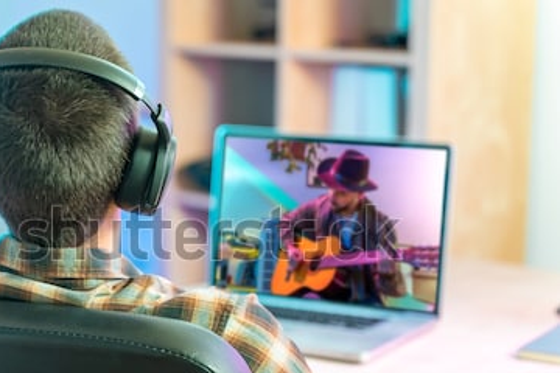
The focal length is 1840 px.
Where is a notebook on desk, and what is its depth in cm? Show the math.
Position in the image: (330, 268)
Edges: (215, 165), (439, 302)
Apparent size = √((439 − 215)² + (302 − 165)²) = 263 px
Physical size ≈ 32.2 cm
Depth = focal length × physical size ÷ apparent size = 1840 × 32.2 ÷ 263 = 225.3 cm
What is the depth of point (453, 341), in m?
2.246
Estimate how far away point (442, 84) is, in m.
2.788
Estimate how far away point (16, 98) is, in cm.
175.1
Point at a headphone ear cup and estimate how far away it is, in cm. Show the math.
Position in the image: (139, 174)
Edges: (133, 212), (147, 129)
Apparent size = √((147 − 133)² + (212 − 129)²) = 84 px
Physical size ≈ 8.2 cm
Depth = focal length × physical size ÷ apparent size = 1840 × 8.2 ÷ 84 = 179.6 cm
